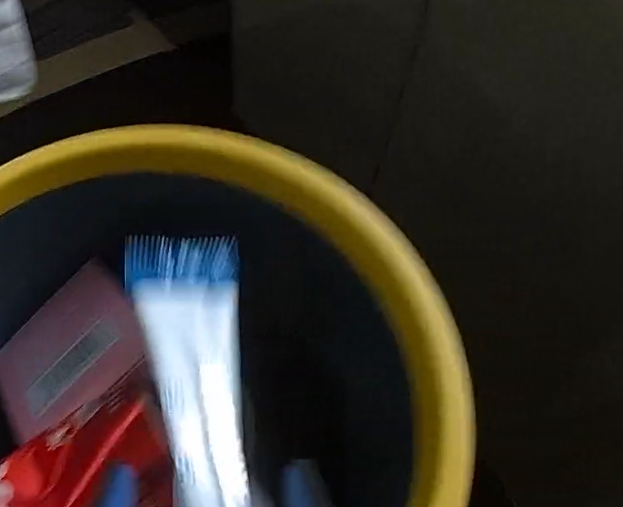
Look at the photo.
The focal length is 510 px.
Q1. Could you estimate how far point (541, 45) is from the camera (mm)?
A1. around 380 mm

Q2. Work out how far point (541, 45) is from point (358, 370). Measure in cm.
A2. around 34.0 cm

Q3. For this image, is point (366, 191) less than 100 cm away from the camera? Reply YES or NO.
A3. YES

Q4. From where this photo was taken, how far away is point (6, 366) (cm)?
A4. around 20.8 cm

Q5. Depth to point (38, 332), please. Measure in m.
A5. around 0.213 m

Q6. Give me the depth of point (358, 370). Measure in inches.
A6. around 8.0 in

